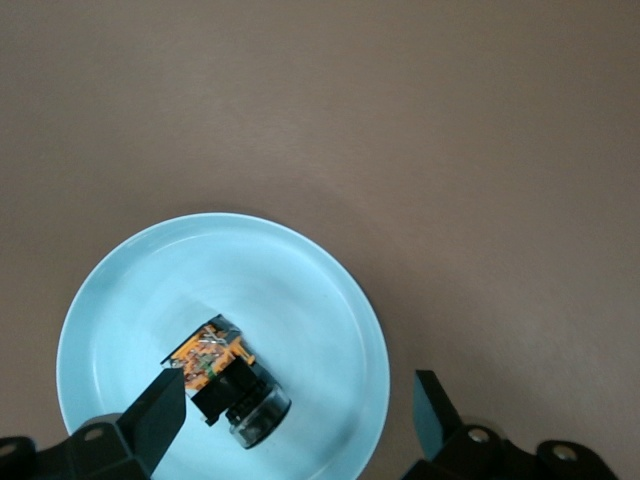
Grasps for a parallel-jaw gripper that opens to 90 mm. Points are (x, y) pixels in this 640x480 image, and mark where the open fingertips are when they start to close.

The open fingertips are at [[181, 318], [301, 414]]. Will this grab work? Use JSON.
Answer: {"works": true}

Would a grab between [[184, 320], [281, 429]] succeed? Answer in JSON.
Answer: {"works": true}

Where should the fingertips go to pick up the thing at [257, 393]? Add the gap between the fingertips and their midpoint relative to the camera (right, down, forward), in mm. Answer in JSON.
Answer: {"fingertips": [[187, 313], [286, 429]], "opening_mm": 90, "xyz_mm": [-50, 74, 225]}

